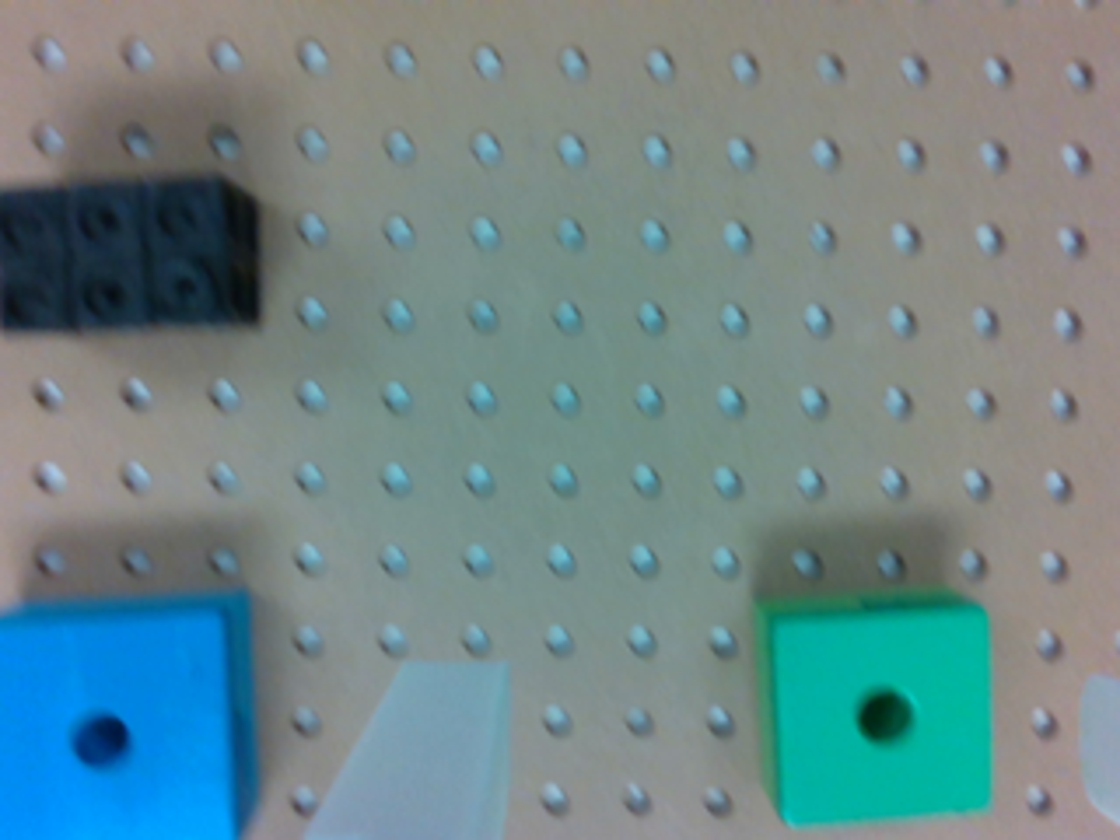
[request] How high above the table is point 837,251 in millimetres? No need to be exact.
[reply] 0
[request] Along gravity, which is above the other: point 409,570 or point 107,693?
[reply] point 107,693
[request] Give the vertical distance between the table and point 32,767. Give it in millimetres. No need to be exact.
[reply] 32
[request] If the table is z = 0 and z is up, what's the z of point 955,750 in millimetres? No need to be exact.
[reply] 31
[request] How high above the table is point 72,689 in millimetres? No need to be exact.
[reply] 31
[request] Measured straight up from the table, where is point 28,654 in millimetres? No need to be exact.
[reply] 32
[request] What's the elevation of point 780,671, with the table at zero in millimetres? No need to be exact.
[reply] 31
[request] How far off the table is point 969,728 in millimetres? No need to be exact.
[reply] 31
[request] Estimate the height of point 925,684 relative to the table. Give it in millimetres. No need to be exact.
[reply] 31
